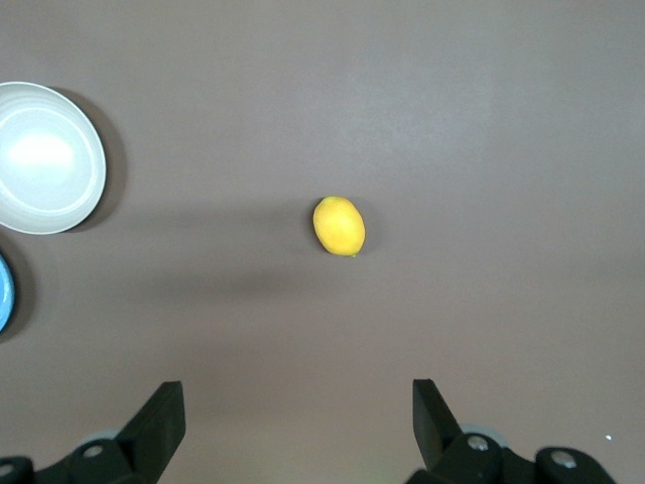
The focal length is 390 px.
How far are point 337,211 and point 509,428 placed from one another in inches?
17.60

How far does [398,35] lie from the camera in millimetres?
500

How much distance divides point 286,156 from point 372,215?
0.143m

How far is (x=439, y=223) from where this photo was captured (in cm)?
55.0

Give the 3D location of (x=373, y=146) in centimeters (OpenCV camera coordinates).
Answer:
(6.6, -13.2, 53.0)

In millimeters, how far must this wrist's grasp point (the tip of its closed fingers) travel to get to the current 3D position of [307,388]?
468

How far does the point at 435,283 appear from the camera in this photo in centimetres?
56.8

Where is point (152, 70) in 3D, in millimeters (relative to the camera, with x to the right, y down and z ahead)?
(-228, -230, 512)

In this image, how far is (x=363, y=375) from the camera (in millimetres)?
596

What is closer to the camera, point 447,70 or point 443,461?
point 443,461

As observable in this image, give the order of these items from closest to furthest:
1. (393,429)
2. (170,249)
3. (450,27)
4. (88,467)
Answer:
(88,467) < (450,27) < (170,249) < (393,429)

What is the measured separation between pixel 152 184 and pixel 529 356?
1.999ft

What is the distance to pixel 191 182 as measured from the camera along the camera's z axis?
0.542m

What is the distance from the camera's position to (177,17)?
19.62 inches

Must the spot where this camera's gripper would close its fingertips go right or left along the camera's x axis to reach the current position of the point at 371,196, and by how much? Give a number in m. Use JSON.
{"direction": "right", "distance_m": 0.075}

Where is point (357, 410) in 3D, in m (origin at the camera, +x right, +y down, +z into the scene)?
(0.051, 0.262, 0.608)

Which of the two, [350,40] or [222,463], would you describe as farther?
[222,463]

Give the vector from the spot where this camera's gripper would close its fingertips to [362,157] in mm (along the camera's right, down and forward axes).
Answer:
(62, -177, 369)

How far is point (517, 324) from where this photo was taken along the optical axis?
57.8 centimetres

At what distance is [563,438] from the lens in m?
0.614

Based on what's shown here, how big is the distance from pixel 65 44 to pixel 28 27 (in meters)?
0.048

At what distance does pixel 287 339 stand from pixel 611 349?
1.609 feet

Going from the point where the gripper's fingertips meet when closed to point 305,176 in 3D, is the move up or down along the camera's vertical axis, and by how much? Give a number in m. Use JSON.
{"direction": "up", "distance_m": 0.152}

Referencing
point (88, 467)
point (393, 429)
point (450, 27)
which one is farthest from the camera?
point (393, 429)

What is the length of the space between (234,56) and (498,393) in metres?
0.622

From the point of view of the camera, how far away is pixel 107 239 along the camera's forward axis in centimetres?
55.9

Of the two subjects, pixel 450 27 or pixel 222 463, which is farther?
pixel 222 463
